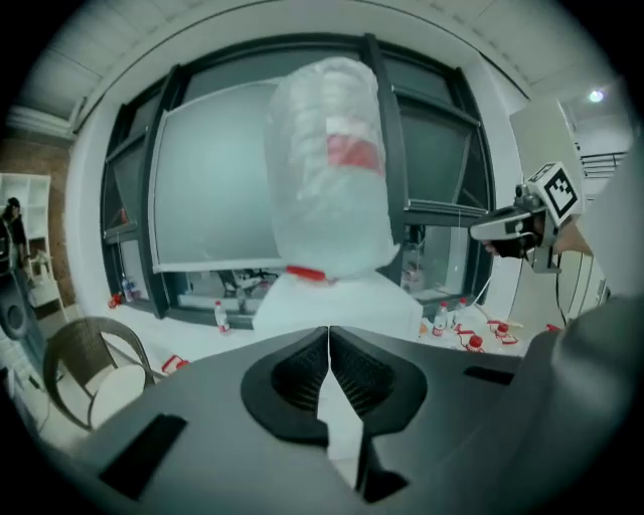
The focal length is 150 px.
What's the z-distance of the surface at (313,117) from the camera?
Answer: Roughly 0.197 metres
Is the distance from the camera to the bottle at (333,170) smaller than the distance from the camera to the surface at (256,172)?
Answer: Yep
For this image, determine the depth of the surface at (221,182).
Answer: Roughly 0.765 metres
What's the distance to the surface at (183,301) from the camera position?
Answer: Roughly 0.969 metres
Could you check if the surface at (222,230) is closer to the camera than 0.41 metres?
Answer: Nope
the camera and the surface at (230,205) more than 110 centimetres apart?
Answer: Nope
